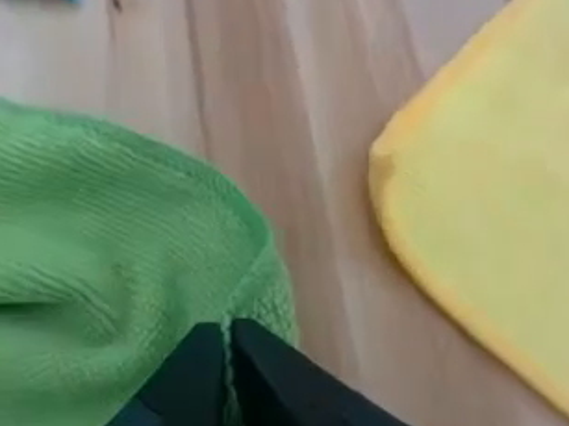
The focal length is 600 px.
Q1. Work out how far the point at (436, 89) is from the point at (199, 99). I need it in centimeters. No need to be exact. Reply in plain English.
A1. roughly 8 centimetres

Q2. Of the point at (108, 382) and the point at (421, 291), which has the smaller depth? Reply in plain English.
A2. The point at (108, 382) is closest.

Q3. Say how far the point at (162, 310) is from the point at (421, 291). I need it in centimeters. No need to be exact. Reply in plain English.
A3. Around 8 centimetres.

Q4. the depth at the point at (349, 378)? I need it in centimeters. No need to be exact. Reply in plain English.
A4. 16 centimetres.

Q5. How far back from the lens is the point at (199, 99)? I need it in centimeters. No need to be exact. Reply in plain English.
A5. Roughly 19 centimetres from the viewpoint.

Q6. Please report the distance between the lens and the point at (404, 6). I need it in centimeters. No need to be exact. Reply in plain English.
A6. Around 23 centimetres.

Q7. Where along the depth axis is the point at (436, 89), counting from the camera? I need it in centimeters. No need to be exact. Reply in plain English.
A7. The point at (436, 89) sits about 21 centimetres away.

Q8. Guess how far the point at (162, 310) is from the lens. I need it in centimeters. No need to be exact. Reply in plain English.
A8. Maybe 14 centimetres.

